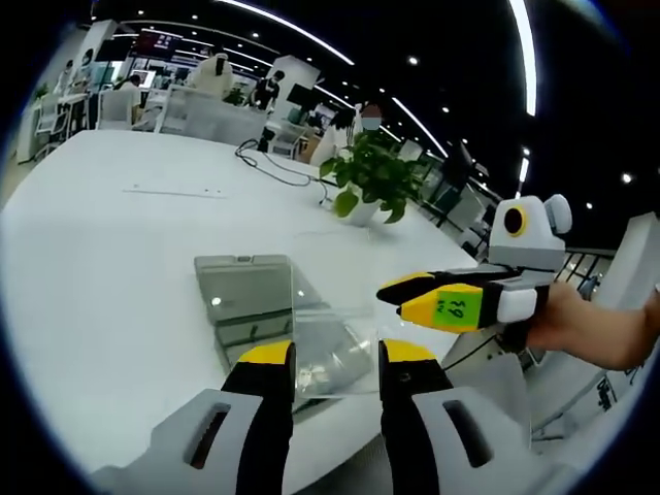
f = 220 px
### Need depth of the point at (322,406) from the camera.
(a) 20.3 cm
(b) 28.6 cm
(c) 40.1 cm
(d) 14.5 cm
(a)

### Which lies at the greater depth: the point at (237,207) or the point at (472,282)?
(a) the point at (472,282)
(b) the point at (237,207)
(b)

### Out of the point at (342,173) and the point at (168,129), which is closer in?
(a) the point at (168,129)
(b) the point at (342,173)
(b)

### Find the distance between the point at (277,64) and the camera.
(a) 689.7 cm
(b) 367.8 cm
(b)

